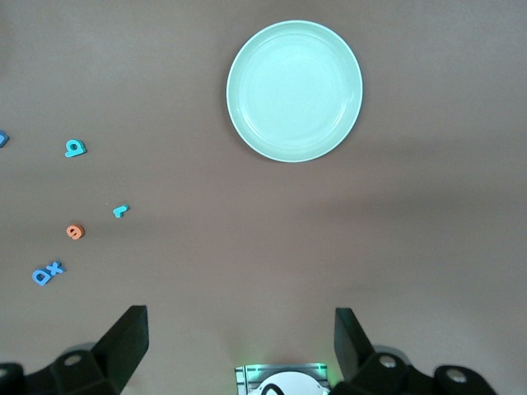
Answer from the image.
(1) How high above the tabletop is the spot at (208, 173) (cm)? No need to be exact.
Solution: 0
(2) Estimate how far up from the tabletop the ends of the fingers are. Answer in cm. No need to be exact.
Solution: 38
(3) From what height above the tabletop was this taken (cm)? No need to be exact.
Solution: 51
